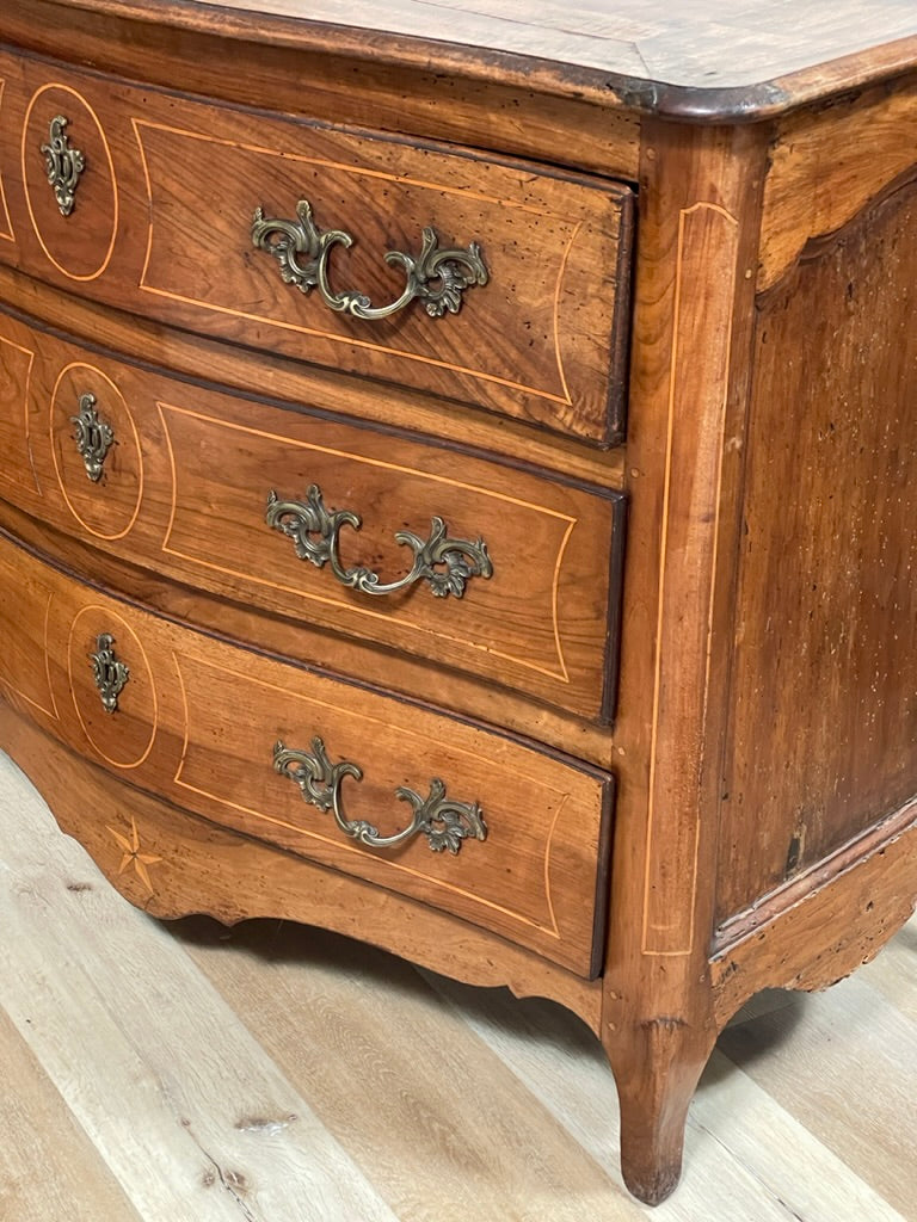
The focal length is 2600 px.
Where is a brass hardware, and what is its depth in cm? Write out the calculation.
Location: (355, 302)
Edge pixels: (252, 244), (485, 283)
Apparent size = sqrt((485 - 252)**2 + (283 - 244)**2) = 236 px
Actual size ~ 15.8 cm
Distance from the camera = focal length * actual size / apparent size = 2600 * 15.8 / 236 = 174.1 cm
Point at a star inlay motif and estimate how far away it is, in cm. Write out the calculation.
Location: (135, 855)
Edge pixels: (112, 827), (152, 889)
Apparent size = sqrt((152 - 112)**2 + (889 - 827)**2) = 74 px
Actual size ~ 6.2 cm
Distance from the camera = focal length * actual size / apparent size = 2600 * 6.2 / 74 = 217.8 cm
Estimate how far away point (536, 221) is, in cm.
165.8
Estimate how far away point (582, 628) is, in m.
1.77
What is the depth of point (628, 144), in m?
1.61
